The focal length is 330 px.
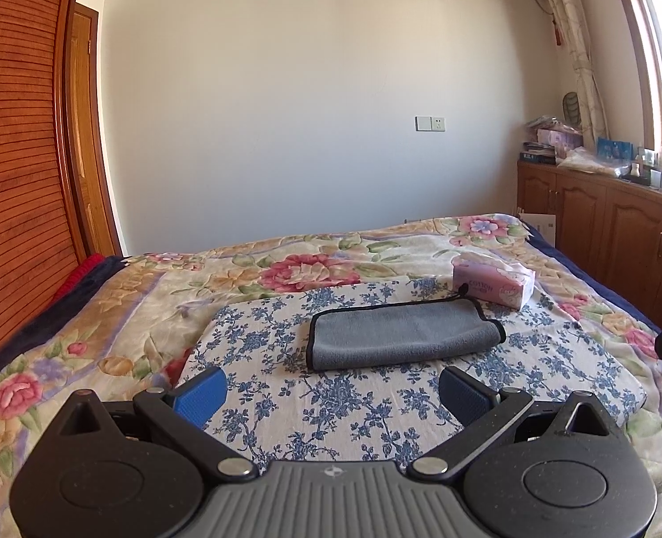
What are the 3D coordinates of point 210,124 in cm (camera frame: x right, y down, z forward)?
(-67.9, -82.7, 166.4)

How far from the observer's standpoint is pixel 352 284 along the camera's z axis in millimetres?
725

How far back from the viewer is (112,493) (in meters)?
0.04

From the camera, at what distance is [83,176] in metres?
1.43

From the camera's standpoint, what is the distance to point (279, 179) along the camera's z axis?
1.81m

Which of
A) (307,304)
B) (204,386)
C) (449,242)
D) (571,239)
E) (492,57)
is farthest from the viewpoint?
(492,57)

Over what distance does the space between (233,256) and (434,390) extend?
831 mm

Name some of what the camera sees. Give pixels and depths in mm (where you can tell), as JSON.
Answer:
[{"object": "wooden headboard", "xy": [17, 186]}, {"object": "blue-flowered cloth", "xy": [340, 412], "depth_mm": 375}, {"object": "floral bedspread", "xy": [110, 323], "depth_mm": 628}, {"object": "pink tissue box", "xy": [493, 283], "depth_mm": 583}, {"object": "grey towel", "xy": [402, 334], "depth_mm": 514}]

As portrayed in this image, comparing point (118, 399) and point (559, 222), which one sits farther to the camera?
point (559, 222)

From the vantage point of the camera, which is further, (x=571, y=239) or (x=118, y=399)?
(x=571, y=239)

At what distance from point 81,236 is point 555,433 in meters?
1.17

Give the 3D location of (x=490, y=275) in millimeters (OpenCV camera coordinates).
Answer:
(308, 9, 586)

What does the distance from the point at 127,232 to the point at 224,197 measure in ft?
2.37

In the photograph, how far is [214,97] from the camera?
1.61 metres

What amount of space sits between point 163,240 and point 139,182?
0.40 metres

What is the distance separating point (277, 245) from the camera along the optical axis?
1.09 m

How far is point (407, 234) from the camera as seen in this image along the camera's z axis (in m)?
1.07

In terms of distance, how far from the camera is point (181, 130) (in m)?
1.66
